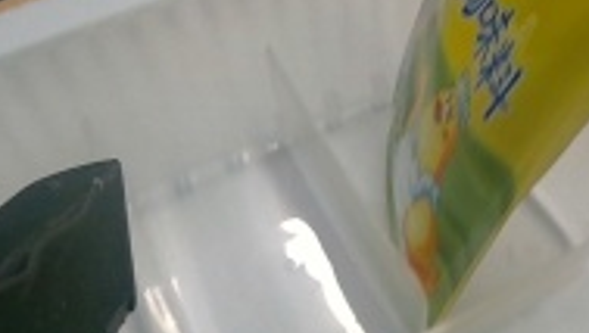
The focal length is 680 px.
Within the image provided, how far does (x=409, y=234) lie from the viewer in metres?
0.220

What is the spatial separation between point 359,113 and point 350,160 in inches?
1.07

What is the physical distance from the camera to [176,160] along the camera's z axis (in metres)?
0.304

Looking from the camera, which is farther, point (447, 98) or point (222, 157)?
point (222, 157)

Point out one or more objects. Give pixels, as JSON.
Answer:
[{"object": "clear divided tray", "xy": [225, 231]}]

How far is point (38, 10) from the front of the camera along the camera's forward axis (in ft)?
1.369

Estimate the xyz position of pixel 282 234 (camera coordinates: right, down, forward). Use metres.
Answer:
(-0.004, 0.029, 0.294)

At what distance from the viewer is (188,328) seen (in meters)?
0.275

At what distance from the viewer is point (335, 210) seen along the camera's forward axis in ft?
0.955

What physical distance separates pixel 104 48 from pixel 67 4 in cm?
18.1

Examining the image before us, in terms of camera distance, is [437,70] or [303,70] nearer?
[437,70]

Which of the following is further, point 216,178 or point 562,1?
point 216,178

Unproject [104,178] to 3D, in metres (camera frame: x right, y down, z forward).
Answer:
(-0.023, 0.002, 0.087)

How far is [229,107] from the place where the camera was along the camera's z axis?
297 mm

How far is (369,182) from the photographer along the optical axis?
30.4 cm

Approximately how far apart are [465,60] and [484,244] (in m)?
0.052

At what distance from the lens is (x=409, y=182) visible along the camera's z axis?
0.222m

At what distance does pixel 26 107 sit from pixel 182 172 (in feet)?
0.242
